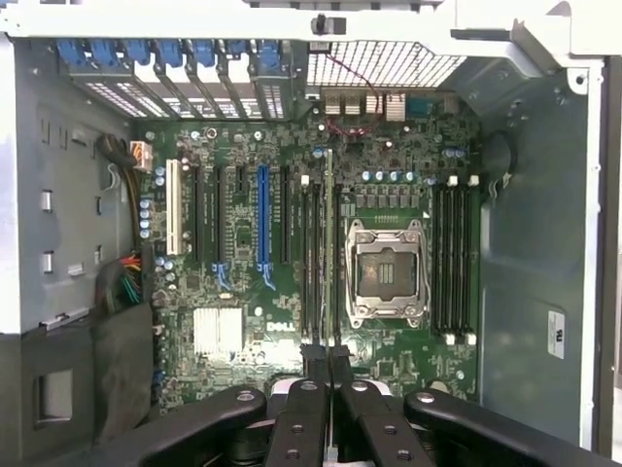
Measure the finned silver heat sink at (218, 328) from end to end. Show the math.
Actual size: about 4.8 cm
Edges: (218, 308), (218, 358)
Apparent size = 358 - 308 = 50 px
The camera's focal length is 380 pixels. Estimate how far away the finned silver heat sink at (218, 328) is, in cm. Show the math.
Distance = focal length * actual size / apparent size = 380 * 4.8 / 50 = 36.5 cm
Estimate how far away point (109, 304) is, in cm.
28.9
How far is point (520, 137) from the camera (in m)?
0.301
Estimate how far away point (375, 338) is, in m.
0.368
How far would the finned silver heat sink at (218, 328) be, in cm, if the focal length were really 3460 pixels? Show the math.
Distance = focal length * actual size / apparent size = 3460 * 4.8 / 50 = 332.2 cm
